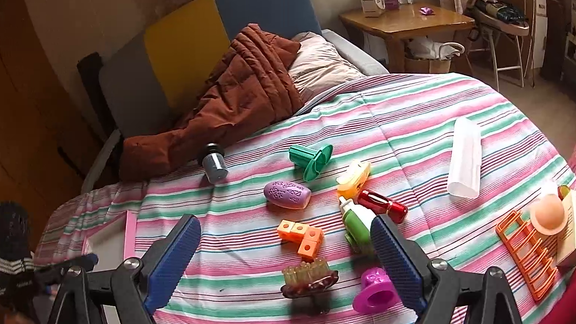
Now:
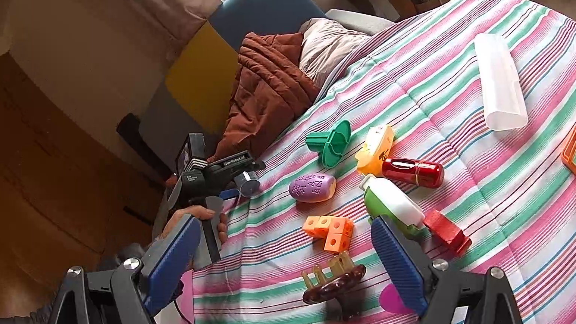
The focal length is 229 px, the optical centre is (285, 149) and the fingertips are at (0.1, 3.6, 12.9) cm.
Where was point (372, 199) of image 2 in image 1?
[356, 221]
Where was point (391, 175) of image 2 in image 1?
[365, 204]
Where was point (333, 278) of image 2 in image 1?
[319, 278]
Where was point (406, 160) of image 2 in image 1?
[380, 196]
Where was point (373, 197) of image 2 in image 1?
[356, 219]
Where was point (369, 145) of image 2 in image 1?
[351, 174]
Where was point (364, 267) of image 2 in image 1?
[337, 273]
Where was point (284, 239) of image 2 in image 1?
[250, 234]
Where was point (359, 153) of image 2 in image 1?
[338, 177]
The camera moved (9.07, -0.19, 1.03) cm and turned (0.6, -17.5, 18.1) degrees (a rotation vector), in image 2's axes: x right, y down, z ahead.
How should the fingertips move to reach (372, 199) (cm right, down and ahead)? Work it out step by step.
Same point in image 1: (356, 221)
Lens distortion: small
Corrected for the turn = (356, 221) rotated by (-0.6, 17.5, -18.1) degrees = (468, 194)
Disparity in x = 468 - 372 = 96 px
Pixels from centre = 468 - 285 = 183 px
Depth = (focal length × move right - pixels from centre × move ahead) / disparity = (229 × 9.07 - 183 × 1.03) / 96 = (2077.03 - 188.49) / 96 = 1888.54 / 96 = 19.7 cm
Right of the camera ≈ 8.1 cm
Down from the camera ≈ 4.6 cm
Offset = (right, down, depth) - fingertips = (8.1, 4.6, 19.7) - (0.1, 3.6, 12.9) = (8.0, 1.0, 6.8) cm
Between the fingers? no
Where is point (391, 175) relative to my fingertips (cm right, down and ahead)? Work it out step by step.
Same point in image 1: (365, 204)
Lens distortion: small
Corrected for the turn = (365, 204) rotated by (-0.6, 17.5, -18.1) degrees = (473, 172)
Disparity in x = 473 - 391 = 82 px
Pixels from centre = 473 - 285 = 188 px
Depth = (focal length × move right - pixels from centre × move ahead) / disparity = (229 × 9.07 - 188 × 1.03) / 82 = (2077.03 - 193.64) / 82 = 1883.39 / 82 = 23.0 cm
Right of the camera ≈ 11.6 cm
Down from the camera ≈ 2.8 cm
Offset = (right, down, depth) - fingertips = (11.6, 2.8, 23.0) - (0.1, 3.6, 12.9) = (11.5, -0.8, 10.1) cm
Between the fingers? no
